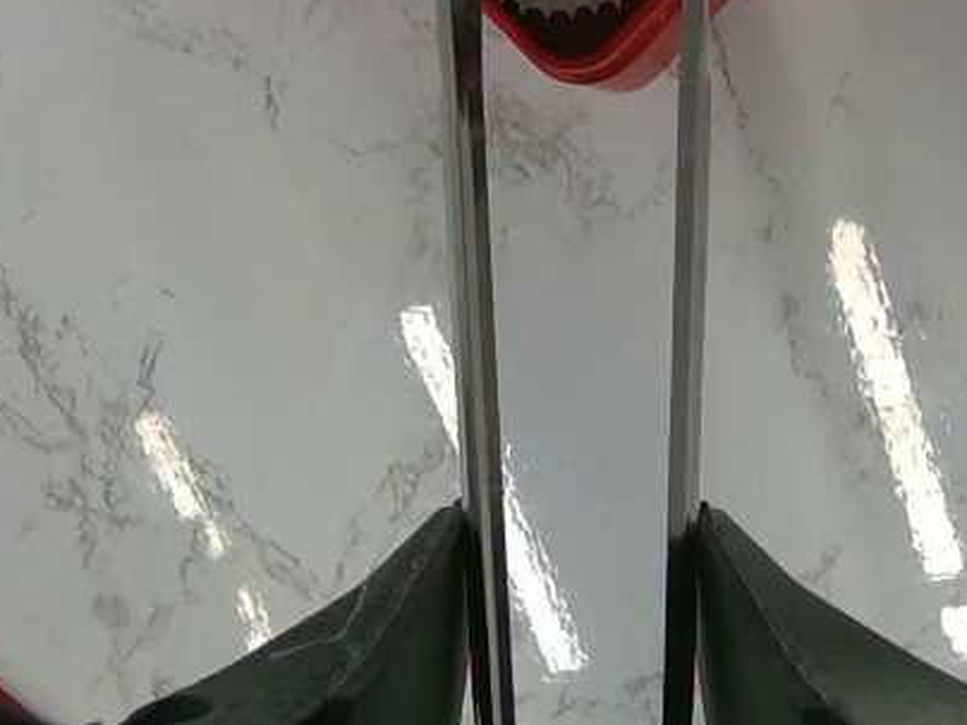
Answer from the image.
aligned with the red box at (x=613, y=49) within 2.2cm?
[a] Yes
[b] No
[b]
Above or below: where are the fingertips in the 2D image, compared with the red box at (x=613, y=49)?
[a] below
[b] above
[a]
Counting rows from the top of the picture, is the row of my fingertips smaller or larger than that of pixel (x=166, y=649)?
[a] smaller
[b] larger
[a]
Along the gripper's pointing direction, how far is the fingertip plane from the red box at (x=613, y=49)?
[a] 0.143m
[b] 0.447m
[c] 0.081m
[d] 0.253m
[c]
